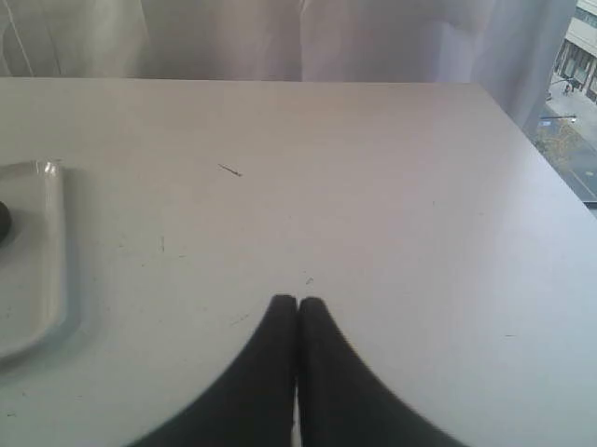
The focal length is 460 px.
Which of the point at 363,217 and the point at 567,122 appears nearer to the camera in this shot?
the point at 363,217

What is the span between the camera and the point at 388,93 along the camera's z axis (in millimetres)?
631

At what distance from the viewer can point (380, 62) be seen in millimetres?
721

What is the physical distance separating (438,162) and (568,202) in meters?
0.123

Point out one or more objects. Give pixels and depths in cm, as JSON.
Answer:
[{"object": "tray", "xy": [37, 261], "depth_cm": 37.1}]

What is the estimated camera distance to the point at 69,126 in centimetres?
57.2

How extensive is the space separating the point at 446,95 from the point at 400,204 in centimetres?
26.6

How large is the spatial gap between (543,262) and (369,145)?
0.220 meters

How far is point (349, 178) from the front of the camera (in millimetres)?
461

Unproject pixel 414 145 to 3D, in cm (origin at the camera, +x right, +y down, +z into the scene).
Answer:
(13.0, -6.3, 51.3)

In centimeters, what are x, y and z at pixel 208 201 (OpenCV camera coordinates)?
(-8.4, -0.1, 43.3)

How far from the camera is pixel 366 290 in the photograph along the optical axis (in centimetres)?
33.7

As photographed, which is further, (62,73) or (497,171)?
(62,73)

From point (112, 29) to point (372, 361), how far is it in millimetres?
671

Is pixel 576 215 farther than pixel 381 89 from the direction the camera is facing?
No

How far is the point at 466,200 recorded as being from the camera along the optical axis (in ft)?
1.400

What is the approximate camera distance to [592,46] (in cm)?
215.0

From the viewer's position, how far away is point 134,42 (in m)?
0.740
